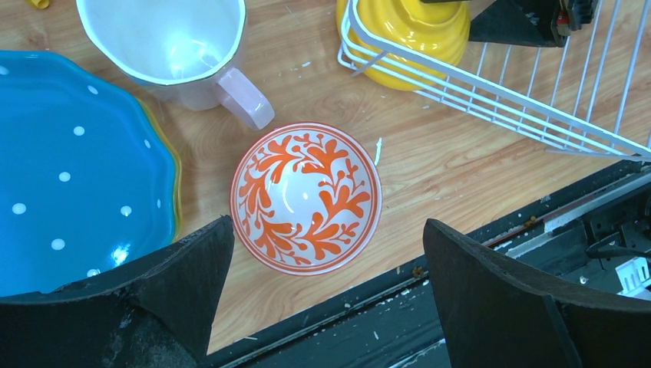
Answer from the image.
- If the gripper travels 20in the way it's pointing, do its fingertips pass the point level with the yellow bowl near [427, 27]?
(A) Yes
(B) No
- (A)
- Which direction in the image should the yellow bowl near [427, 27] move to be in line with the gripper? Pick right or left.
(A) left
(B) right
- (A)
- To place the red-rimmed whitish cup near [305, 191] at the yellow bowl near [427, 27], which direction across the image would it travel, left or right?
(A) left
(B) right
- (B)
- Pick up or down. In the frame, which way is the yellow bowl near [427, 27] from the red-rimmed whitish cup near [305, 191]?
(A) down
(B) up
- (B)
